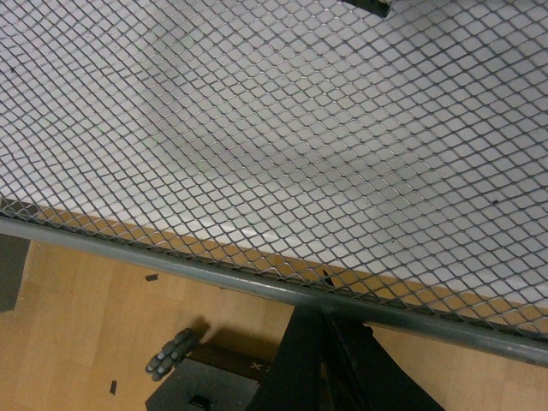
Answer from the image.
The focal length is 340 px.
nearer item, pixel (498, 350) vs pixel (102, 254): Pixel (498, 350)
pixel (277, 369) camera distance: 67 mm
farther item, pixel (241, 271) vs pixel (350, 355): Pixel (241, 271)
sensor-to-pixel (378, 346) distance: 72 mm
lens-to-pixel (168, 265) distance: 93 mm
